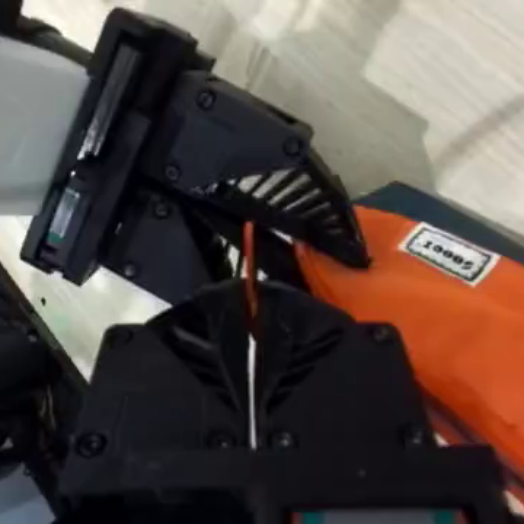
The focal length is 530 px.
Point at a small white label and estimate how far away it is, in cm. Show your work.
Pixel: (462, 259)
Opposite edges: (410, 233), (488, 272)
Size in pixels = sqrt((488 - 410)^2 + (272 - 233)^2) = 87 px
Physical size ≈ 3.7 cm
Depth = focal length * physical size / size in pixels = 530 * 3.7 / 87 = 22.5 cm
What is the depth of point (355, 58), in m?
0.275
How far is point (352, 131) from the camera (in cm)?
28.5
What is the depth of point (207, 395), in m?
0.127
